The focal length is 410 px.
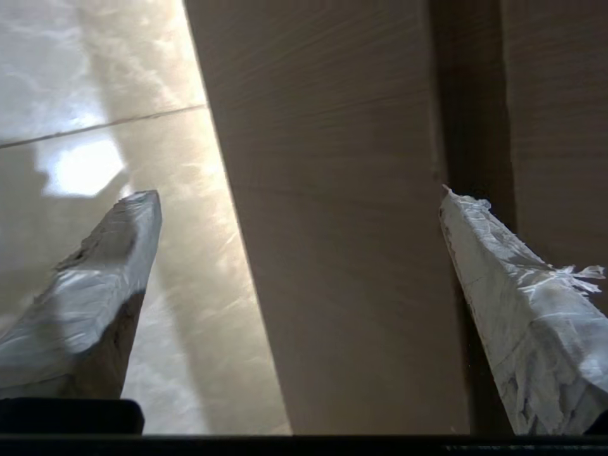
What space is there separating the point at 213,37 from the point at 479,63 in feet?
0.795

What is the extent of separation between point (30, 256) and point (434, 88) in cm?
51.2

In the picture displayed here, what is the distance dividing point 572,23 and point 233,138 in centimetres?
27.0

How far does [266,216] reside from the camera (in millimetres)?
345

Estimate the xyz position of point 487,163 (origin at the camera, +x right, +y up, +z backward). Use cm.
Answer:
(7.0, 2.5, -16.1)

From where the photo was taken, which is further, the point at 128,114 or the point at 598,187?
the point at 128,114

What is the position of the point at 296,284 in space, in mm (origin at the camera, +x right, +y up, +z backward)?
(-8, -47, -339)

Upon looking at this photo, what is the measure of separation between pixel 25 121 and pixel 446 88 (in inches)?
19.65

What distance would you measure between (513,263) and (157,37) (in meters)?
0.565

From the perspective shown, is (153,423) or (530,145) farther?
(153,423)

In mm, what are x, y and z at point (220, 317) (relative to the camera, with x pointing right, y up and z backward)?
(-132, -140, -622)

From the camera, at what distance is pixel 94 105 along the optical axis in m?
0.498

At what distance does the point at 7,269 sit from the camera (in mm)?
467

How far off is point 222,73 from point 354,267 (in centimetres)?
19.6

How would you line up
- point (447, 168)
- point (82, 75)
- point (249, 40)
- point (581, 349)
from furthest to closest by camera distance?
1. point (82, 75)
2. point (249, 40)
3. point (447, 168)
4. point (581, 349)

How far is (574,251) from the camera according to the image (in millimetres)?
142

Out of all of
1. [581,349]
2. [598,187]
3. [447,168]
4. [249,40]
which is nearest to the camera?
[581,349]

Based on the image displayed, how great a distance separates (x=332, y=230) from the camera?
0.881 ft

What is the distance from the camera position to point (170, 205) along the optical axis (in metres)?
0.566

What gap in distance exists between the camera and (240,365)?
0.650 m

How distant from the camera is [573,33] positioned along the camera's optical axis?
0.122m

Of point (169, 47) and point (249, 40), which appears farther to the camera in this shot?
point (169, 47)

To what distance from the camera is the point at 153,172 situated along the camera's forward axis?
0.545 metres
